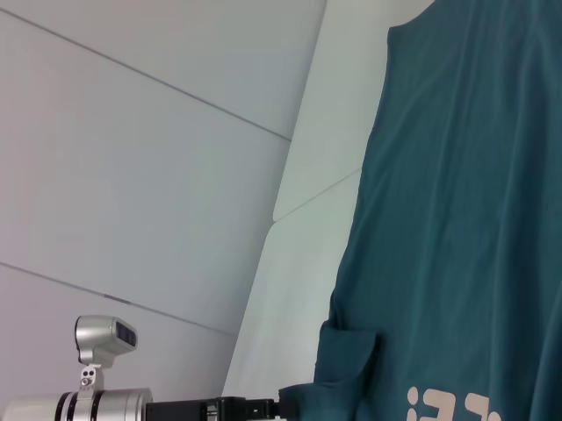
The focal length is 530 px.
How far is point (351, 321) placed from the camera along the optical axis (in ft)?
1.816

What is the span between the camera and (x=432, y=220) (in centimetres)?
48.1

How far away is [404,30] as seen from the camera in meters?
0.684

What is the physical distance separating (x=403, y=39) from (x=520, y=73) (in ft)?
0.857

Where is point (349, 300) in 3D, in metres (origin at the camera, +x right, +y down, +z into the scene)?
(0.068, 0.094, 0.571)

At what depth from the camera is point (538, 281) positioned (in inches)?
13.40

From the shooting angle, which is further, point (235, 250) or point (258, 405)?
point (235, 250)

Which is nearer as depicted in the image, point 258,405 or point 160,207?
point 258,405

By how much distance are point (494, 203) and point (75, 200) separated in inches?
28.63

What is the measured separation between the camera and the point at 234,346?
1.007 metres

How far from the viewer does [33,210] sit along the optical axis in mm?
894

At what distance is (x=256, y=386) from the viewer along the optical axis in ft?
2.525

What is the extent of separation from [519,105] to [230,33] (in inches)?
29.42

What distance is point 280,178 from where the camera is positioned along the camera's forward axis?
106.0 centimetres

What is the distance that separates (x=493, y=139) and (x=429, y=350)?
181 millimetres

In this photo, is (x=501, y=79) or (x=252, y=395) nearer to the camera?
(x=501, y=79)

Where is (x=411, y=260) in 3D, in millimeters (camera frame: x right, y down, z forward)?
(116, 44, 493)
